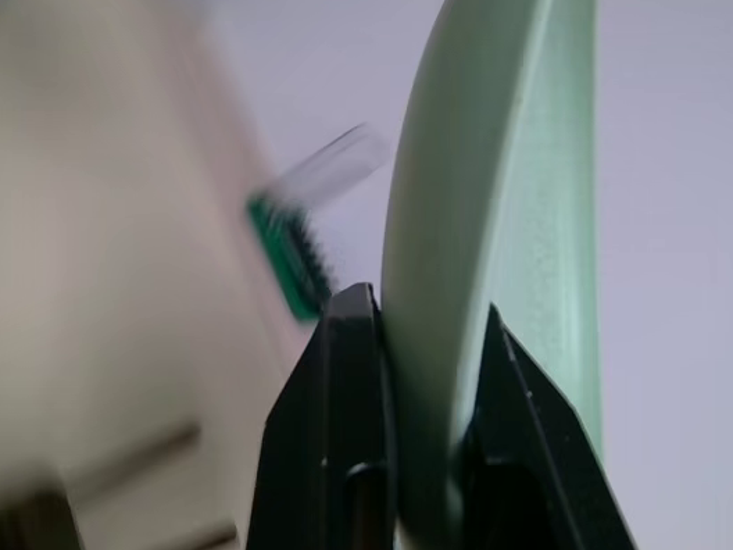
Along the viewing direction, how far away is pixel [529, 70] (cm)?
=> Approximately 6.6 cm.
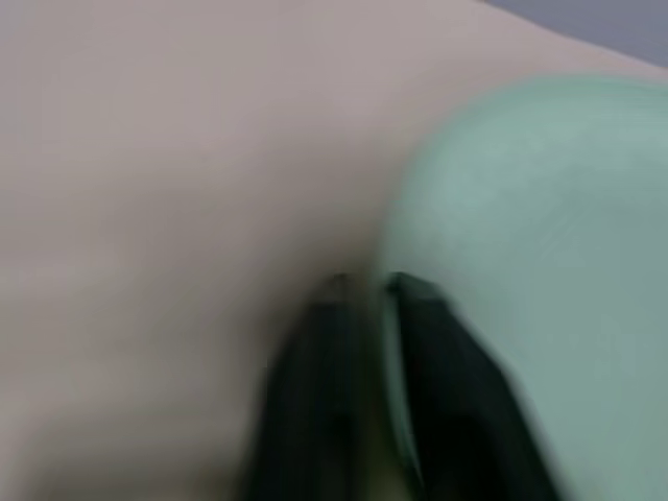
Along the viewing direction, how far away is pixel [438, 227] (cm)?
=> Approximately 11.2 cm.
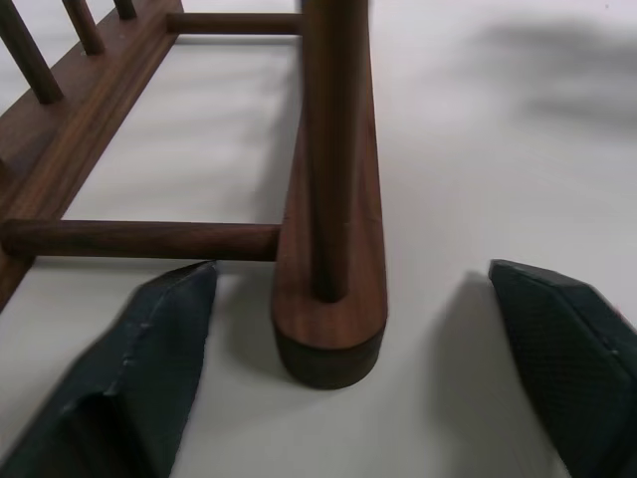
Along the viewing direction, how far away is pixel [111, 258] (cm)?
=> Approximately 10.8 cm.
